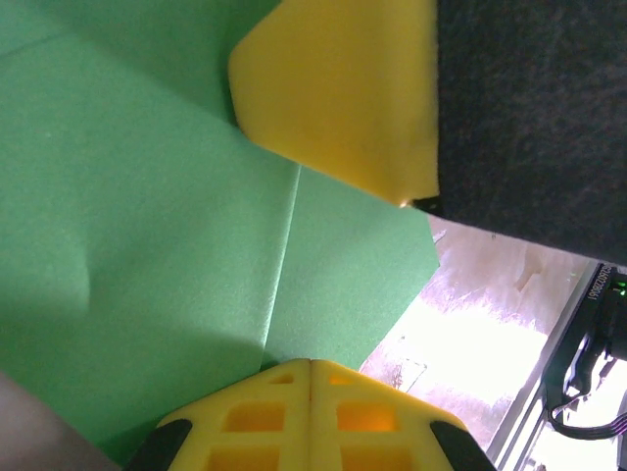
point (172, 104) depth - 6.3 centimeters.
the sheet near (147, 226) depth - 6.4 centimeters.
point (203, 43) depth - 6.5 centimeters.
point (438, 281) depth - 13.2 centimeters.
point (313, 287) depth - 9.2 centimeters.
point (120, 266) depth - 6.2 centimeters.
